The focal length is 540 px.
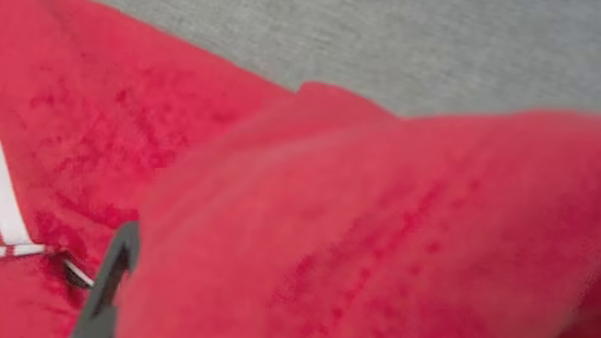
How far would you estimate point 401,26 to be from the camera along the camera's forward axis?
0.22 metres

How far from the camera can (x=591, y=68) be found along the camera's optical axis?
0.21 metres

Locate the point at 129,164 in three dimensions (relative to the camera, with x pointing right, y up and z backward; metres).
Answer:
(-0.064, 0.003, -0.197)

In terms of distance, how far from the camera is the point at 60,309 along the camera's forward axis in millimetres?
187

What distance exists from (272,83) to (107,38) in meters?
0.07

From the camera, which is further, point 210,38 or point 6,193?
point 210,38

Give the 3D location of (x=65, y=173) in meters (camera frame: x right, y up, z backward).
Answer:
(-0.091, -0.001, -0.196)

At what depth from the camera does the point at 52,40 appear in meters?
0.21

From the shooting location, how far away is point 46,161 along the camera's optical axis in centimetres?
19.7

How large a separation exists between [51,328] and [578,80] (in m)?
0.21

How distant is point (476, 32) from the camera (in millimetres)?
218

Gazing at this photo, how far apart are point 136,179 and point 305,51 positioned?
8.3 cm

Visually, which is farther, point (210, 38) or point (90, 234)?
point (210, 38)

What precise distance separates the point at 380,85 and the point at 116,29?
0.11m

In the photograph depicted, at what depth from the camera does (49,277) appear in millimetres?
191

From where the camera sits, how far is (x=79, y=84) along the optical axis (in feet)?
0.68
